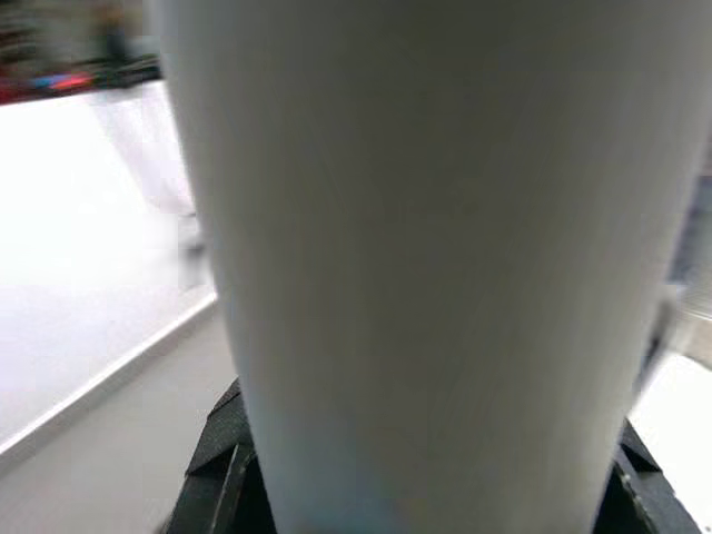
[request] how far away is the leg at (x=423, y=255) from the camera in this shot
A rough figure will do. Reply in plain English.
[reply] From the viewpoint of this photo, the leg at (x=423, y=255) is 5 centimeters away.
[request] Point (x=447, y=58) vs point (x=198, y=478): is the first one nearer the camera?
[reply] Yes.
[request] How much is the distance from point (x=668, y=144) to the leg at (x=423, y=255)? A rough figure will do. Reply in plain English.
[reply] The 3D distance between point (x=668, y=144) and the leg at (x=423, y=255) comes to 3 centimeters.
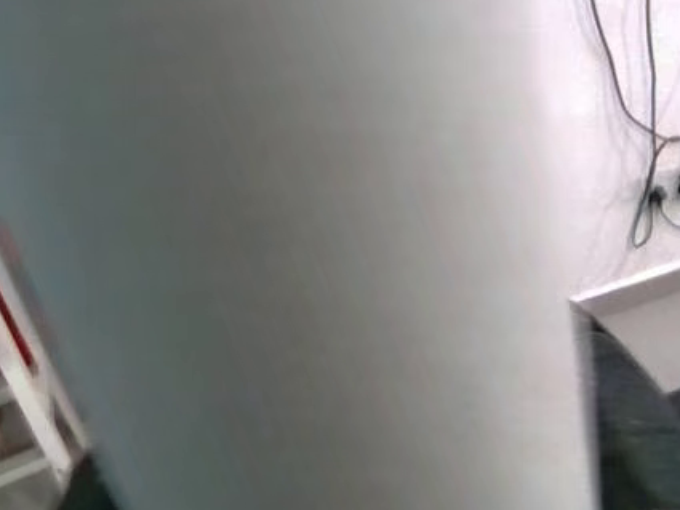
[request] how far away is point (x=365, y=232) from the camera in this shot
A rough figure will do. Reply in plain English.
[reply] From the viewpoint of this photo, point (x=365, y=232) is 5 centimeters away.
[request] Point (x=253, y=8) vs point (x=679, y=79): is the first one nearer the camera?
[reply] Yes.
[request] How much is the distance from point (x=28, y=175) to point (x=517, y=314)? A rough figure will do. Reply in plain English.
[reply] The 3D distance between point (x=28, y=175) and point (x=517, y=314) comes to 5 centimeters.
